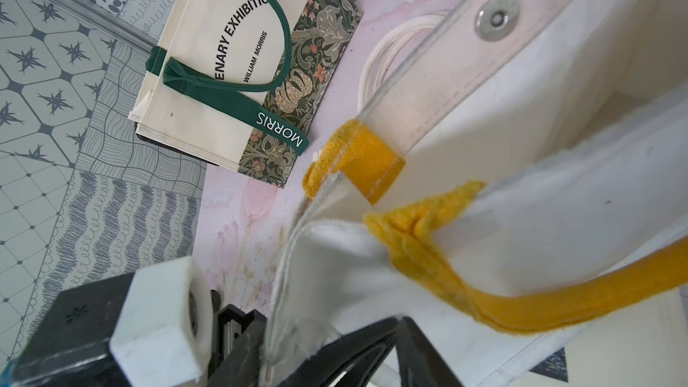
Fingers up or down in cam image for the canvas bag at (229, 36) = Up.
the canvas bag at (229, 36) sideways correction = Left by 15.2 cm.
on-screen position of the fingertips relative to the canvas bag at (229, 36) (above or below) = Below.
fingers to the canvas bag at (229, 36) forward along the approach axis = 37.7 cm.
